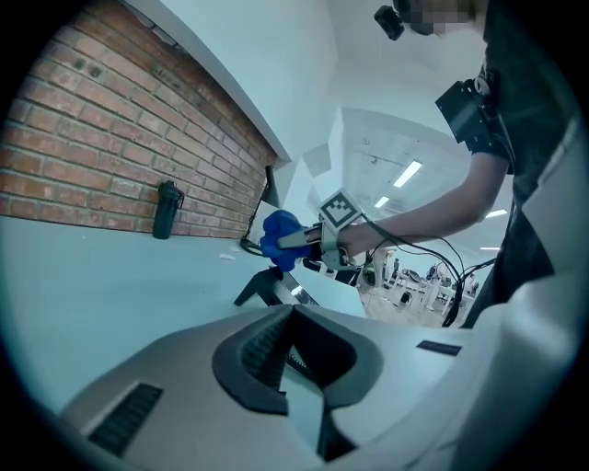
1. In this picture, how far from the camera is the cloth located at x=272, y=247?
approx. 30.6 cm
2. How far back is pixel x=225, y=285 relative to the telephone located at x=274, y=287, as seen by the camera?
approx. 8.6 cm
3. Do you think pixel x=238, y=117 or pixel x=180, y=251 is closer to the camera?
pixel x=180, y=251
